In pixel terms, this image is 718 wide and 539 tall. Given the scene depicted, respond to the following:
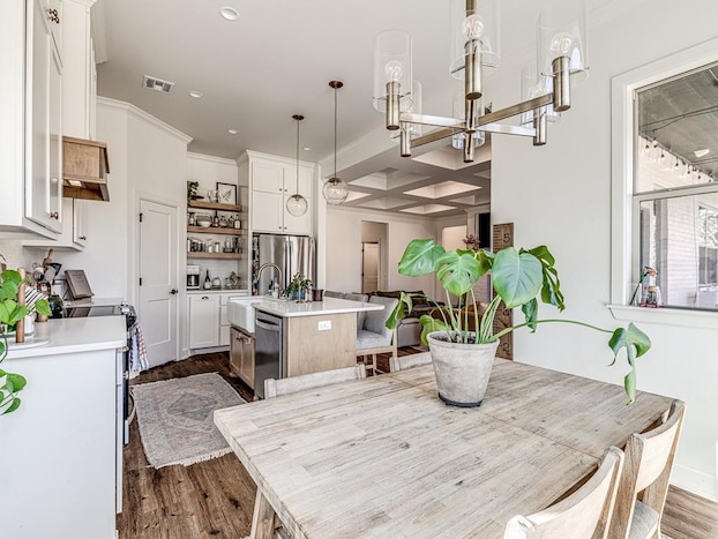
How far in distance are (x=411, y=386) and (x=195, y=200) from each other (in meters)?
4.86

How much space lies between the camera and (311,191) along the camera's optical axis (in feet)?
19.7

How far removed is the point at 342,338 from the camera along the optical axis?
3.00 metres

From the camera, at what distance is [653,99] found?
220cm

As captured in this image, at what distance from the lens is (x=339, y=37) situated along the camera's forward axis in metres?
2.72

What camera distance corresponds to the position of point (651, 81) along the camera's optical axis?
7.02 ft

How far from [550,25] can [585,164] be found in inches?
50.6

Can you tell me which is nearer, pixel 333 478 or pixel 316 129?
pixel 333 478

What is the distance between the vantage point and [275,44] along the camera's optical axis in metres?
2.81

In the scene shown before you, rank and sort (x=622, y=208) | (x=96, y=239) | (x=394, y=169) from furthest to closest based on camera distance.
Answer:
1. (x=394, y=169)
2. (x=96, y=239)
3. (x=622, y=208)

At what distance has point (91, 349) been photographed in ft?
4.98

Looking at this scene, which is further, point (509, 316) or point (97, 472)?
point (509, 316)

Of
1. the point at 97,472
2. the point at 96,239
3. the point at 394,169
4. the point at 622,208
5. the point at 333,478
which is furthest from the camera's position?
the point at 394,169

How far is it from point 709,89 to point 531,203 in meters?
1.11

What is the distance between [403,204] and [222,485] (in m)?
7.01

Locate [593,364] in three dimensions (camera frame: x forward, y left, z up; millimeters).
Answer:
(2355, -1561, -629)

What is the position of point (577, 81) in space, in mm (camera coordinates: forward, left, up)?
(1493, -918, 789)

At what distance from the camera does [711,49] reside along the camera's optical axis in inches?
73.8

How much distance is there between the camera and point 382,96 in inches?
64.2

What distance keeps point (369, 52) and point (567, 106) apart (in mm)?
2104

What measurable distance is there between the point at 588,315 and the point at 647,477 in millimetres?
1720

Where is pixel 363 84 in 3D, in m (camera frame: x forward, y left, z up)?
(3.39, -0.04, 1.75)
